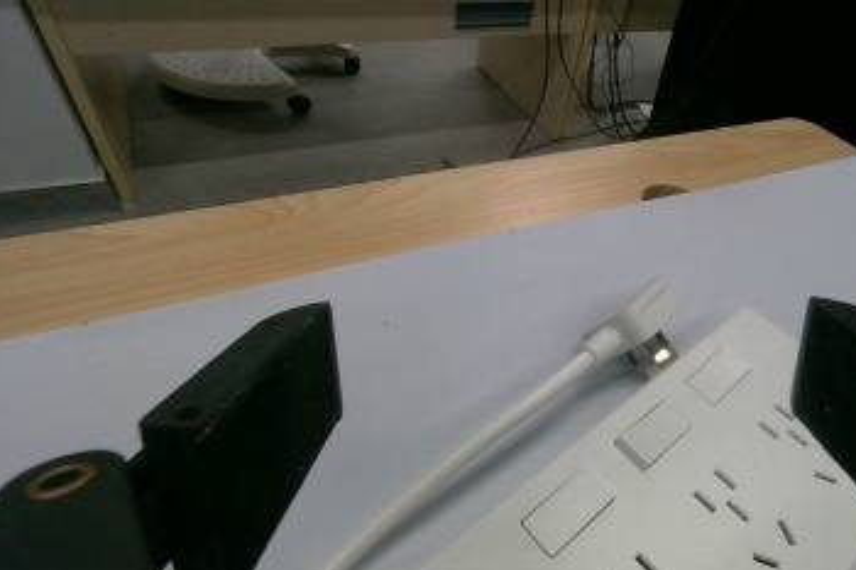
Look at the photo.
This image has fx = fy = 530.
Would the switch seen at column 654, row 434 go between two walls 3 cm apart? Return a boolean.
True
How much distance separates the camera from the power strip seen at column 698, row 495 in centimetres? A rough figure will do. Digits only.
17
